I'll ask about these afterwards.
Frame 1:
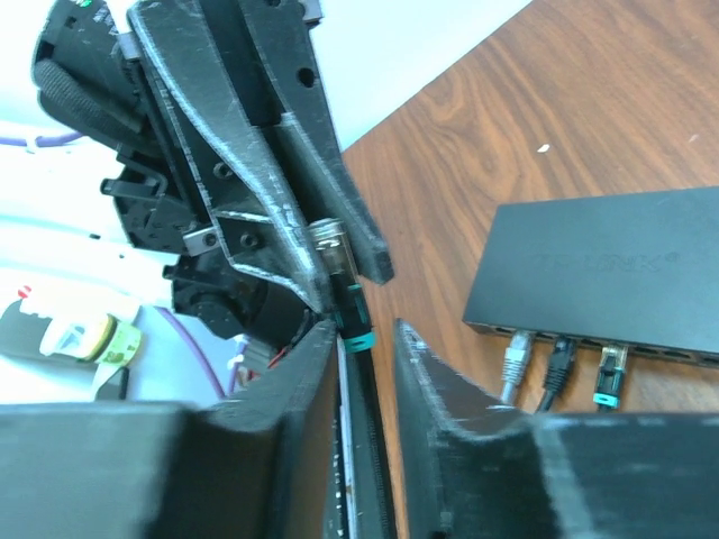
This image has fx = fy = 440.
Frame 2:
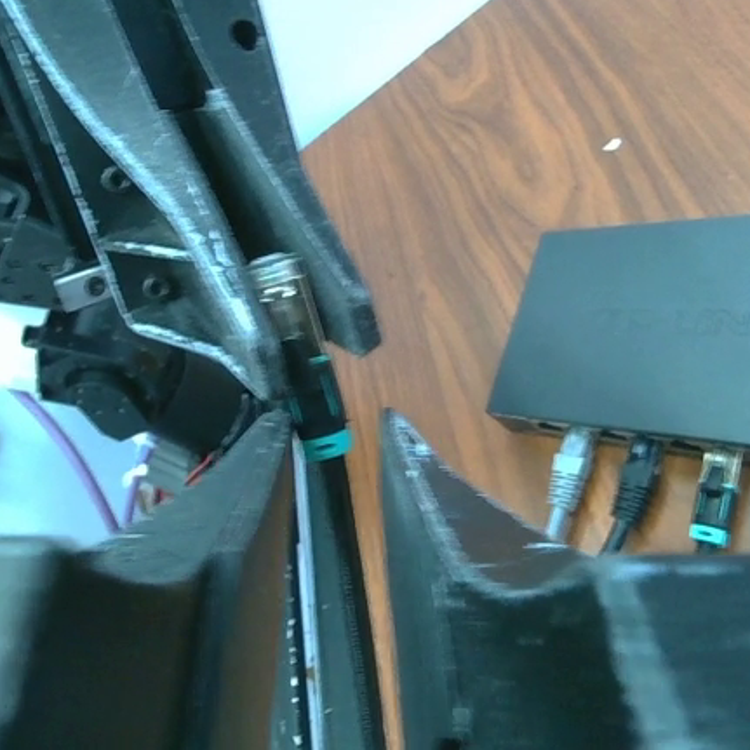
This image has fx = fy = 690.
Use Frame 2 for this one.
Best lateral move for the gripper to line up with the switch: right.
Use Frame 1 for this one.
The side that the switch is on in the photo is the right.
